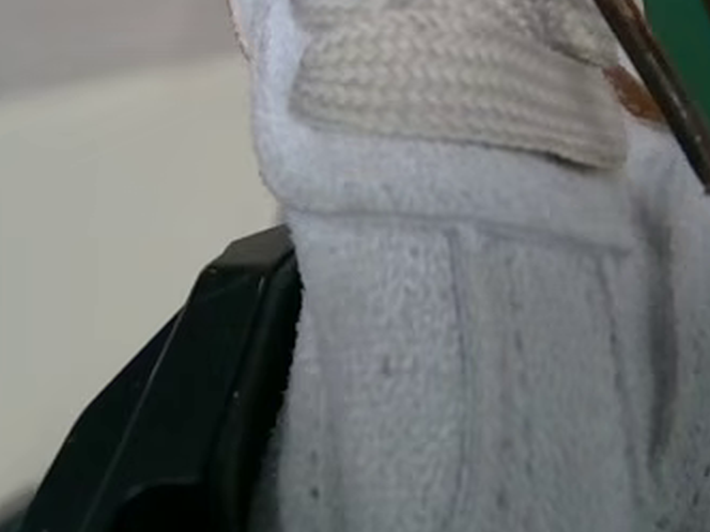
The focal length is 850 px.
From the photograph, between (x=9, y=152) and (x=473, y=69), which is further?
(x=9, y=152)

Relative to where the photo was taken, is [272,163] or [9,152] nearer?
[272,163]

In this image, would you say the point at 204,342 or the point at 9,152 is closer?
the point at 204,342

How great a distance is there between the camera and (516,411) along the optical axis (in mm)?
61

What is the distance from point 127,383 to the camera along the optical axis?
73mm

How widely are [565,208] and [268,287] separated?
28mm

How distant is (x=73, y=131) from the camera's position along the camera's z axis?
0.267 m

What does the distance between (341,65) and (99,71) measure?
228 millimetres

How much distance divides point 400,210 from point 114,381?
28mm

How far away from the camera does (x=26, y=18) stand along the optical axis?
0.992 feet

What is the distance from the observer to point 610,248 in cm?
6.9

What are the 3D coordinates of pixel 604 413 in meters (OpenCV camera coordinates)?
(0.019, 0.011, 0.063)

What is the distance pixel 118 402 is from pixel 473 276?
1.20 inches

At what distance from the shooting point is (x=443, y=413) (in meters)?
0.062

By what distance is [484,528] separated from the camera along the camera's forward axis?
0.059m

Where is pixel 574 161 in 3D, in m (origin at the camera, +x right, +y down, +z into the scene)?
(0.019, -0.009, 0.071)

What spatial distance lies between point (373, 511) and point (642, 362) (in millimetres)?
25

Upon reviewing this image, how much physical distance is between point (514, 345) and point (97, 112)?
232mm

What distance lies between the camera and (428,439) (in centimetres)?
6.1

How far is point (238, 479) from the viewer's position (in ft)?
0.217

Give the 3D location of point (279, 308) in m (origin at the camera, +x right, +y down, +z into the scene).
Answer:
(-0.006, 0.004, 0.077)
